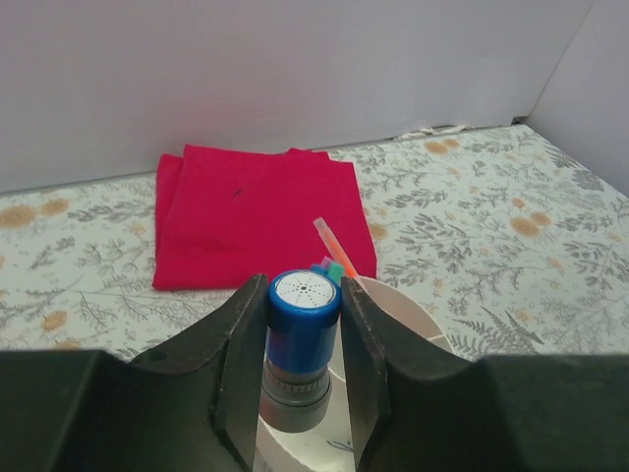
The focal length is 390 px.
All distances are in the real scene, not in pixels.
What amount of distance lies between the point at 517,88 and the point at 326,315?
2.660 feet

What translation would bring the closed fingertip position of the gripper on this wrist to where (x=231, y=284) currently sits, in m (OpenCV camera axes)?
(-0.076, 0.028, 0.249)

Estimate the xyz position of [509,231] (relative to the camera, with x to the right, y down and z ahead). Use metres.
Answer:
(0.279, -0.011, 0.526)

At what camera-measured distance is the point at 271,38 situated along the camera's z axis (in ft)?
1.610

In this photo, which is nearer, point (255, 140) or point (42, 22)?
point (42, 22)

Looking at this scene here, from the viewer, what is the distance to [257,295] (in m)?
0.117

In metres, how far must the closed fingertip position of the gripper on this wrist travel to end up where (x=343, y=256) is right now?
0.147

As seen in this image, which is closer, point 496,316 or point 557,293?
point 496,316

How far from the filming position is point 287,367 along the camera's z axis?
0.126 m

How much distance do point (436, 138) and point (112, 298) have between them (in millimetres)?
571

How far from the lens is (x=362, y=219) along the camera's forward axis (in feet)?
1.578

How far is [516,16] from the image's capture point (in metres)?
0.619

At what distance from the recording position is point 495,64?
2.216ft

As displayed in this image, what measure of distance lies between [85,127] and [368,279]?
1.312 ft

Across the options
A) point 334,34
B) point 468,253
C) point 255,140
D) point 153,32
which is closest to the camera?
point 153,32

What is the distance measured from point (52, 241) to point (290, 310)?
0.406m

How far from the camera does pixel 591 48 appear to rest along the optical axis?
26.47 inches

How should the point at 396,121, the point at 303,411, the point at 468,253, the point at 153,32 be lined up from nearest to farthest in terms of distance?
1. the point at 303,411
2. the point at 153,32
3. the point at 468,253
4. the point at 396,121

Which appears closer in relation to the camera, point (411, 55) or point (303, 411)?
point (303, 411)

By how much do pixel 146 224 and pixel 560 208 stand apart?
588mm

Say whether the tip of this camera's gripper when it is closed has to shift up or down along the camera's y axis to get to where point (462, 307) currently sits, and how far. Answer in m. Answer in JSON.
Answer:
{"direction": "down", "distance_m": 0.057}

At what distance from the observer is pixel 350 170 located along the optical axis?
55.4 cm

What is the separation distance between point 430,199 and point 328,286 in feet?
1.516

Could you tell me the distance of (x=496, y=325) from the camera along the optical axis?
0.414 m

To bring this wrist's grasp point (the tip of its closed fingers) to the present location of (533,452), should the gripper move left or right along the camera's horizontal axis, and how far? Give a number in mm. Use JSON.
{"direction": "right", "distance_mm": 19}

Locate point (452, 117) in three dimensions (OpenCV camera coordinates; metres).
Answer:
(0.275, -0.230, 0.722)

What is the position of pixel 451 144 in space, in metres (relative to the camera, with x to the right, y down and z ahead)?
(0.254, -0.167, 0.673)
